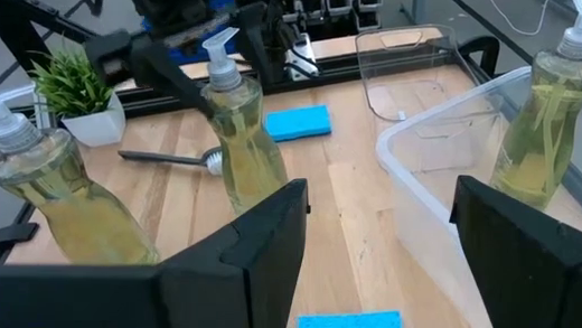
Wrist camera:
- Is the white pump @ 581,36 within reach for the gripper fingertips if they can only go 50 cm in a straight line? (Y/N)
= Y
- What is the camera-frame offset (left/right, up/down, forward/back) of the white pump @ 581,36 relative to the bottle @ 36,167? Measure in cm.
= 46.2 to the right, 11.3 up and 2.2 forward
